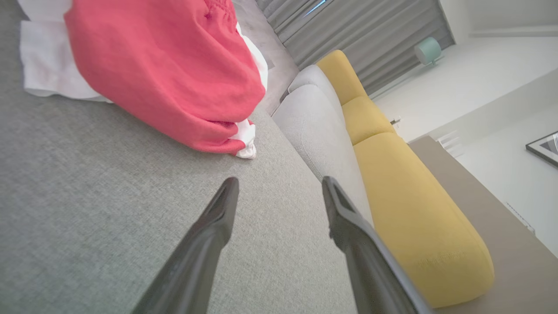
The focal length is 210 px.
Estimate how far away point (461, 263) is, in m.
0.696
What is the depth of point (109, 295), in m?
0.110
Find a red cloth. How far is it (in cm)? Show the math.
Position in the image: (163, 57)
Edge pixels: (83, 77), (259, 77)
Size in pixels = 259 − 83 = 176 px
Physical size ≈ 12.9 cm
Distance from the camera = focal length × physical size ÷ size in pixels = 210 × 12.9 ÷ 176 = 15.4 cm
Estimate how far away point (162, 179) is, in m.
0.161
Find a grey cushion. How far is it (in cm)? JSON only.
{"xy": [307, 120], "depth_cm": 80.3}
